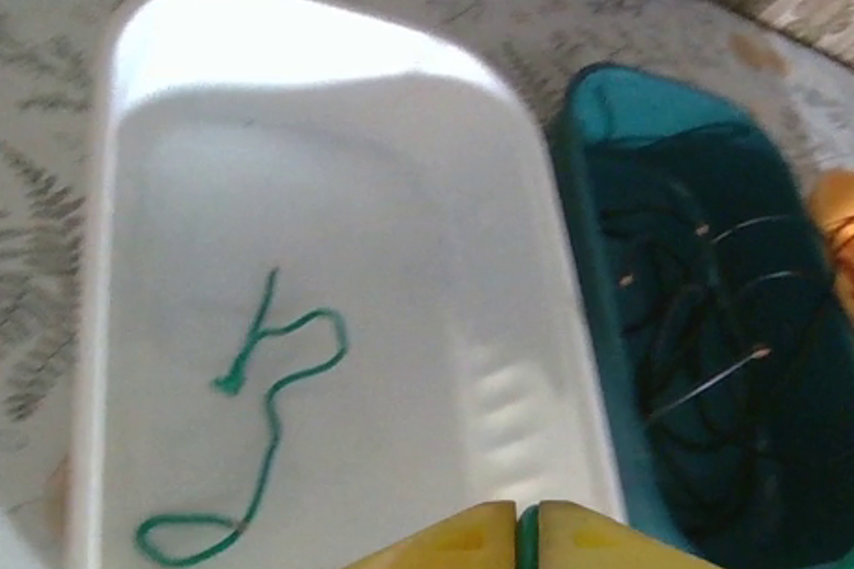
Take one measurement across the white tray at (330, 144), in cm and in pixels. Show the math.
Real size ≈ 16.6 cm
Edge pixels: (80, 371), (572, 271)
Apparent size = √((572 - 80)² + (371 - 271)²) = 502 px
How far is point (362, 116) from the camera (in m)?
0.320
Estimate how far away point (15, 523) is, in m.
0.210
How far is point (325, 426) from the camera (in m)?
0.269
